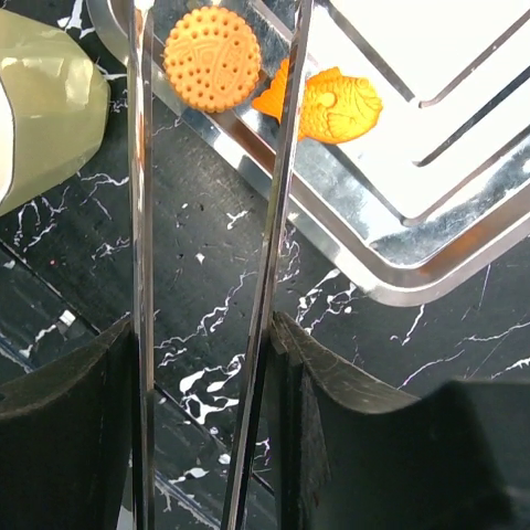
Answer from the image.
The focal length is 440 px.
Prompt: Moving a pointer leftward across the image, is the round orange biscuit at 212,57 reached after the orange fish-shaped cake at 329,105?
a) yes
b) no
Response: a

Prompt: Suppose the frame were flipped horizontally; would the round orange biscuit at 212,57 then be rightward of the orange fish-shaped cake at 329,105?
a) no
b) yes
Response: b

